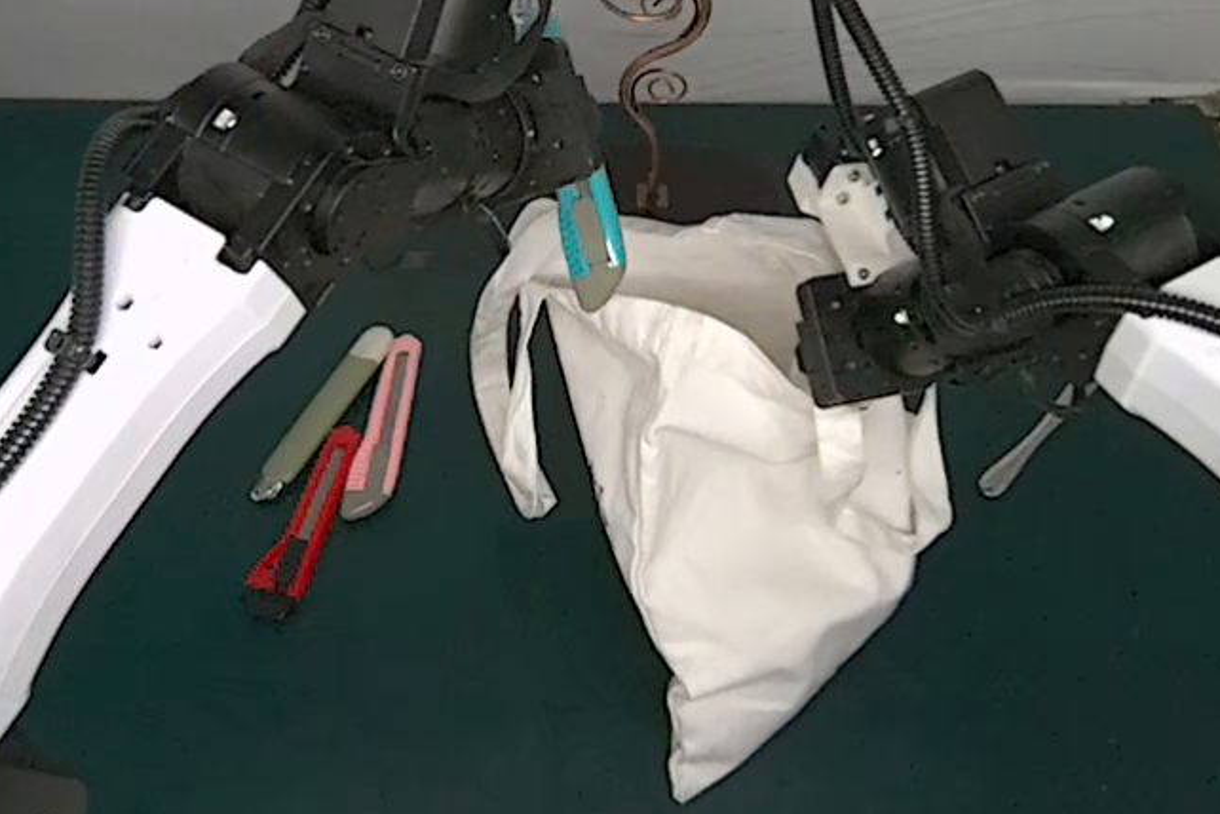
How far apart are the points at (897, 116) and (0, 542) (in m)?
0.414
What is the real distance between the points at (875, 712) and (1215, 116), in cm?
69.3
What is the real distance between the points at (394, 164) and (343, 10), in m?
0.068
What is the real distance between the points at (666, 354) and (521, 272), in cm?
12.3
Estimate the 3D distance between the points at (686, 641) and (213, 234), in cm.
44.7
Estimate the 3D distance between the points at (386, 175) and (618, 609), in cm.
40.3
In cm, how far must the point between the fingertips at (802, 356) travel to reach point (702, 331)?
8.9
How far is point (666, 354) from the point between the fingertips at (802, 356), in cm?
10.2
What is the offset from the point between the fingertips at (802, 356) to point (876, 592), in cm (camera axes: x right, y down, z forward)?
4.9, 14.4, 2.2
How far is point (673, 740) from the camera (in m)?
0.851
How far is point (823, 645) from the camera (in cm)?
82.6
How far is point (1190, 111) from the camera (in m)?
1.271
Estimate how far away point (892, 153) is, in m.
0.637
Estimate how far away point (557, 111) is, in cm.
63.3
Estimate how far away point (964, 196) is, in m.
0.612
